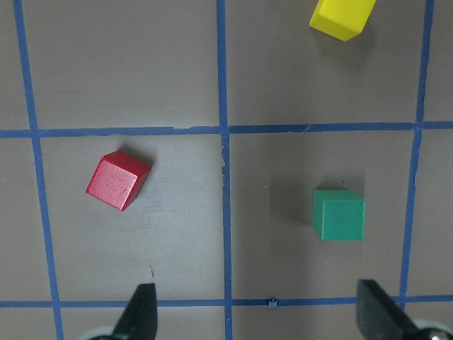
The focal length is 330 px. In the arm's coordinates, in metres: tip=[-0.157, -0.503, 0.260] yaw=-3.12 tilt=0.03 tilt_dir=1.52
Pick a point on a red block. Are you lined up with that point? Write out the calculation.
Red block: at (120, 176)
Where the gripper would land: (240, 186)
Error right in the image ≈ -0.136 m
Error up in the image ≈ 0.024 m
Image right, in the arm's axes = (cos(yaw), sin(yaw)) = (cos(-3.12), sin(-3.12)) = (-1.000, -0.022)
Image up, in the arm's axes = (-sin(yaw), cos(yaw)) = (0.022, -1.000)
Move = error right · image right + error up · image up = -0.136 · (-1.000, -0.022) + 0.024 · (0.022, -1.000) = (0.137, -0.021) m
Target = tip + move = (-0.157, -0.503) + (0.137, -0.021) = (-0.020, -0.524) m
Length of the move = √(0.137² + (-0.021)²) = 0.139 m
Lined up (within 0.02 m)? 0.139 ≥ 0.02, so no
